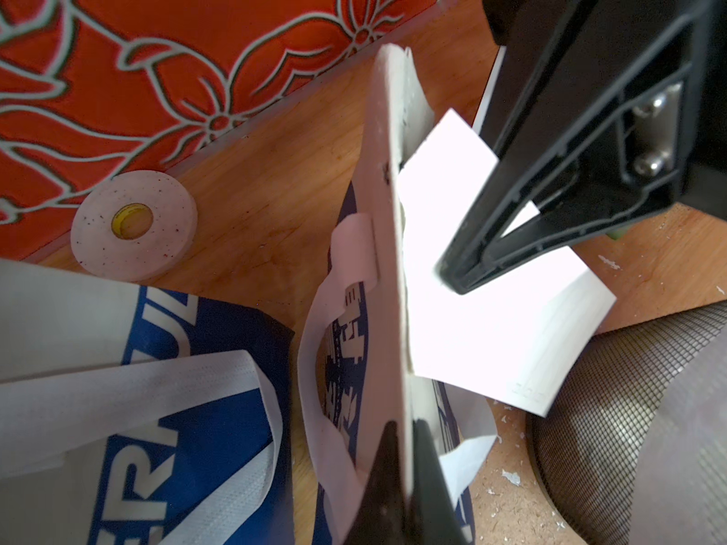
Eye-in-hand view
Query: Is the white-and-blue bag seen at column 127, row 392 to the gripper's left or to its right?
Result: Left, I think.
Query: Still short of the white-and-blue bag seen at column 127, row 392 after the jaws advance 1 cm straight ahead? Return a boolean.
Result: true
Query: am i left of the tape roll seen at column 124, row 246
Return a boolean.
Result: false
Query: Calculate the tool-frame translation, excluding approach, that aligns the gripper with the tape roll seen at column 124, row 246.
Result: Move 30.1 cm to the left and 4.4 cm down.
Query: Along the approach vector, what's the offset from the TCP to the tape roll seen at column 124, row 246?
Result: 23.6 cm in the pointing direction.
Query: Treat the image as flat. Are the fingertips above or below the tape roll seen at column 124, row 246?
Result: In the image, the fingertips are below the tape roll seen at column 124, row 246.
